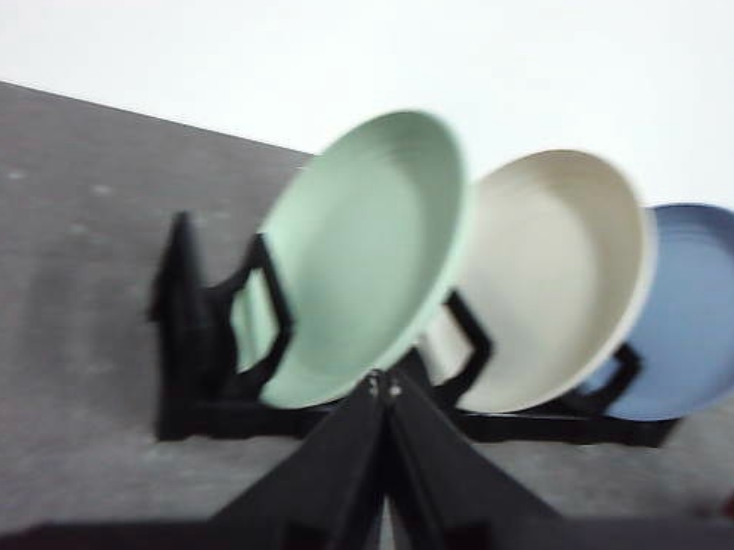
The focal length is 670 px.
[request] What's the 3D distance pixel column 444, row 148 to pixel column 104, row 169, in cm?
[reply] 35.1
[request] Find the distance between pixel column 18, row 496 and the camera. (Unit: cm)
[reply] 31.5
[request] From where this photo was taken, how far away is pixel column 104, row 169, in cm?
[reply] 60.3
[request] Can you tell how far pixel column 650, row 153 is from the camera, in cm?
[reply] 97.8
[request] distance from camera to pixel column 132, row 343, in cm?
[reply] 42.7
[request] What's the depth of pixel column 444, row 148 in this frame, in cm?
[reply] 39.0
